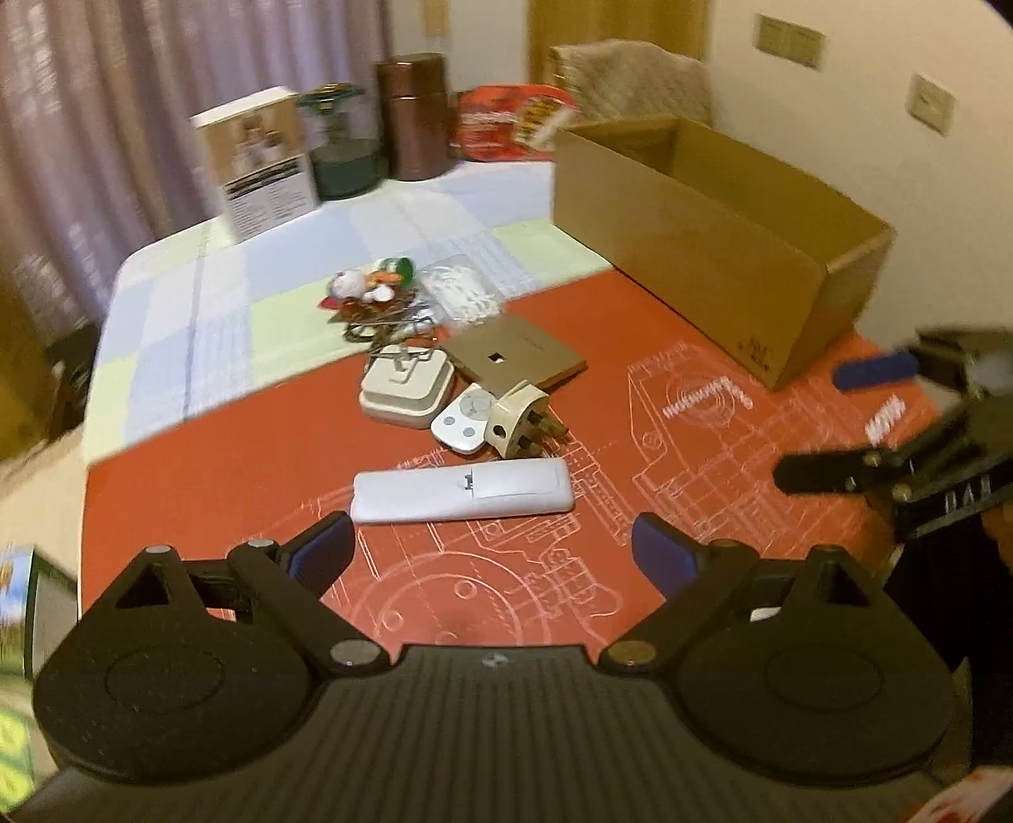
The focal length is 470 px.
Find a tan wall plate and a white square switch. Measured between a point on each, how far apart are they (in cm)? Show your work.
Tan wall plate: pixel (516, 358), depth ≈ 37.5 cm
White square switch: pixel (409, 387), depth ≈ 34.3 cm
Difference across the image ≈ 8.3 cm
Depth difference = 37.5 − 34.3 = 3.2 cm
Distance = √(difference across the image² + depth difference²) = √(8.3² + 3.2²) = 8.9 cm
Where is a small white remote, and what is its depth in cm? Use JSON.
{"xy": [466, 421], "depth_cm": 33.7}
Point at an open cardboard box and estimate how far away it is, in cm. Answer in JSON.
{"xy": [710, 235], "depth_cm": 35.3}
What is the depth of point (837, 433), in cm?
33.4
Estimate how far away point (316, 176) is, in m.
0.589
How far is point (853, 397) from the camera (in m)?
0.360
